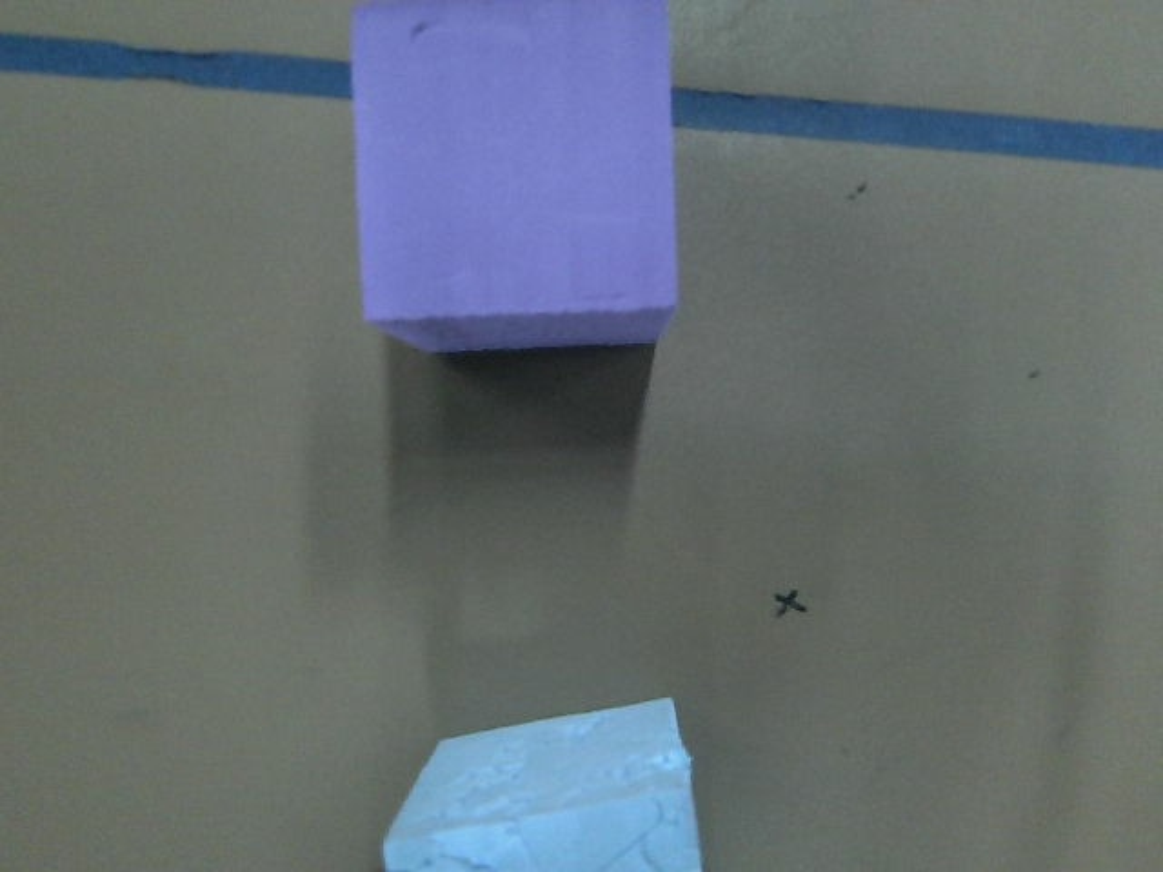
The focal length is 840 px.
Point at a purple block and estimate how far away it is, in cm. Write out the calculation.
Pixel: (515, 146)
Opposite edges: (356, 178), (670, 166)
Span in the image = sqrt((670 - 356)^2 + (178 - 166)^2) = 314 px
Real span: about 5.9 cm
Distance = focal length * real span / span in the image = 840 * 5.9 / 314 = 15.8 cm
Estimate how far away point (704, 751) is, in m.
0.22
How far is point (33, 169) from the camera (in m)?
0.22
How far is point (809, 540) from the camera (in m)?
0.22
